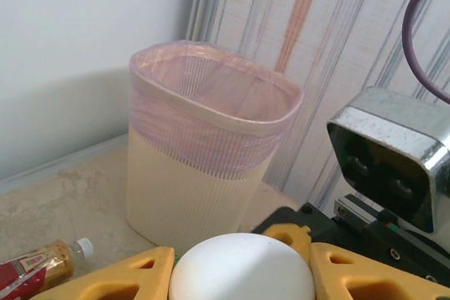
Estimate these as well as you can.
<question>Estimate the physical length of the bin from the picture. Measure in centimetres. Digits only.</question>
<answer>37.2</answer>
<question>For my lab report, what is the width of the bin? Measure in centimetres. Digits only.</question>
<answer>21.4</answer>
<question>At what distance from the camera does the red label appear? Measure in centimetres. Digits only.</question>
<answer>42.9</answer>
